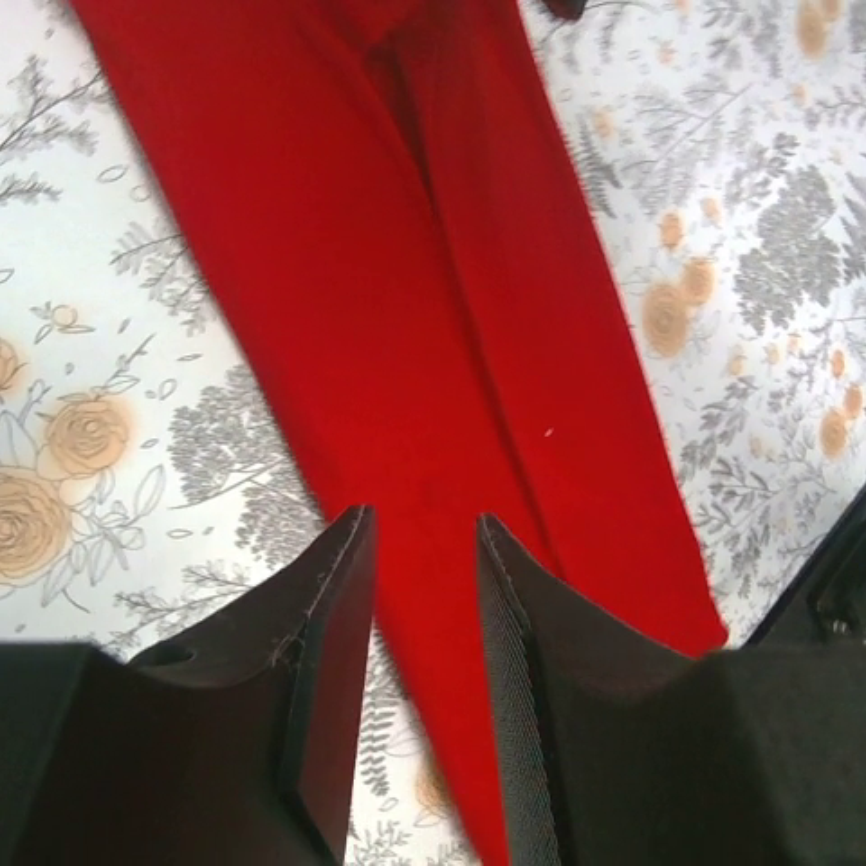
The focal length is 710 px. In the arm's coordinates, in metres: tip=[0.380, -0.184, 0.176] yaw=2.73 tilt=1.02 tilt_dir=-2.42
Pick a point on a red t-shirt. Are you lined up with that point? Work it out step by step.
Red t-shirt: pixel (405, 271)
Spot straight below the gripper: (194, 486)
Offset right in the image ≈ 0.092 m
Offset up in the image ≈ 0.096 m
Image right, in the arm's axes = (cos(yaw), sin(yaw)) = (cos(2.73), sin(2.73)) = (-0.916, 0.400)
Image up, in the arm's axes = (-sin(yaw), cos(yaw)) = (-0.400, -0.916)
Move = offset right * image right + offset up * image up = 0.092 * (-0.916, 0.400) + 0.096 * (-0.400, -0.916) = (-0.123, -0.051) m
Goal = tip + move = (0.380, -0.184) + (-0.123, -0.051) = (0.257, -0.235) m
Length of the move = sqrt((-0.123)^2 + (-0.051)^2) = 0.133 m
Lined up (within 0.02 m)? 0.133 >= 0.02, so no
